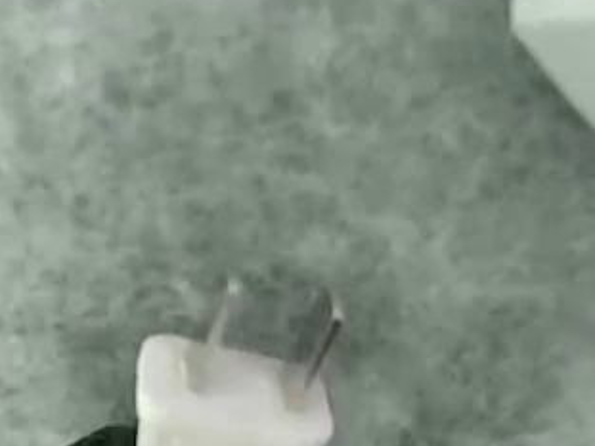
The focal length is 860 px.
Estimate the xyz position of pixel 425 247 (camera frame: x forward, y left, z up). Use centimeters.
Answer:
(10.7, -1.6, -0.3)

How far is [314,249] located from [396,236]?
0.39 inches

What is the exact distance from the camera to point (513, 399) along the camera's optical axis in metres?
0.114

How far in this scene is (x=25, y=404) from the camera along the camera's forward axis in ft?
0.362

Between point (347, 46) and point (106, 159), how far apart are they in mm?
30

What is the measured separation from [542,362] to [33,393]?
66 mm

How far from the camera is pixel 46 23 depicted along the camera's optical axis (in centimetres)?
9.7

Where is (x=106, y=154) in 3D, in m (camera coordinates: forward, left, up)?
(0.101, 0.022, 0.008)

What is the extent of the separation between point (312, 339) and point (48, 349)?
0.034 meters

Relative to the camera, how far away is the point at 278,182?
0.340ft

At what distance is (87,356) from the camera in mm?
109

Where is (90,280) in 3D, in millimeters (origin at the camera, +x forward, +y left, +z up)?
(106, 26, -7)

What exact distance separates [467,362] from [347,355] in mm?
15

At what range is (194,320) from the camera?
0.108 m

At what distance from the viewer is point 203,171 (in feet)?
0.336

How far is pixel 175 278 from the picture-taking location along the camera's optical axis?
0.348ft

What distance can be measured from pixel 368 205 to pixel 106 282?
34mm

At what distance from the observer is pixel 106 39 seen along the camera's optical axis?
0.320ft
